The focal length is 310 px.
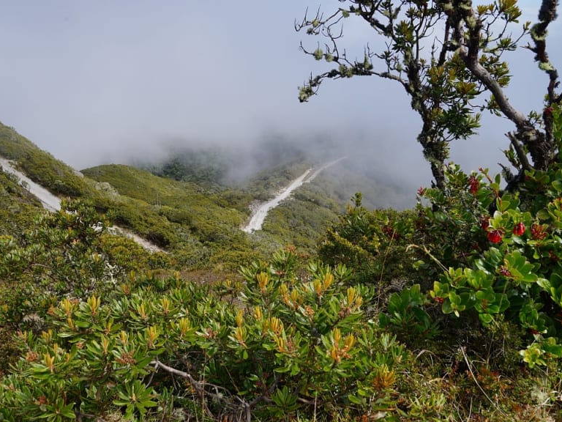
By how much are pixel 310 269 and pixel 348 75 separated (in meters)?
2.67

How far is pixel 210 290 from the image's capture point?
268cm

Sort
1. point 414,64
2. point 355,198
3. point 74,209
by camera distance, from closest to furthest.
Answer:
point 414,64 → point 74,209 → point 355,198

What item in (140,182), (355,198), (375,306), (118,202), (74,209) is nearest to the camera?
(375,306)

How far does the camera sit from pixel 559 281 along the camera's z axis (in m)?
1.79

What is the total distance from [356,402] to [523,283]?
1127 millimetres

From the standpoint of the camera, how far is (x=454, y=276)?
5.89ft

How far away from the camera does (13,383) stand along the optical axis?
61.9 inches

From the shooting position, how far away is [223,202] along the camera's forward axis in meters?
44.4

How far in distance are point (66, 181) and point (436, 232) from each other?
3646 cm

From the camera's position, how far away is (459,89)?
2910 millimetres

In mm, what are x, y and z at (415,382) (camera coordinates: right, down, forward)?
(710, 909, 1690)

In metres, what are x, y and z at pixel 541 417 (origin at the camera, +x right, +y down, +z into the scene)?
(1.27, 1.01, 1.58)

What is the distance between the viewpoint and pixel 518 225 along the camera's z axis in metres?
1.82

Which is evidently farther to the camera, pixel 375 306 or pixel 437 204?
pixel 375 306

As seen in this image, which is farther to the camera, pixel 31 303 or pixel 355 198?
pixel 355 198

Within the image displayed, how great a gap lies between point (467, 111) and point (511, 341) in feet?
7.34

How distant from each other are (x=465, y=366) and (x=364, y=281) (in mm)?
1254

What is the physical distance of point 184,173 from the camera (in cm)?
7321

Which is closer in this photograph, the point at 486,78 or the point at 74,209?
the point at 486,78

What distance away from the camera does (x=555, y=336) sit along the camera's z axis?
1.79m

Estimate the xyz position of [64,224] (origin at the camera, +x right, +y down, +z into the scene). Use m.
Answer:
(-2.85, 0.18, 3.98)

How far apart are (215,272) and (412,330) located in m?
11.0
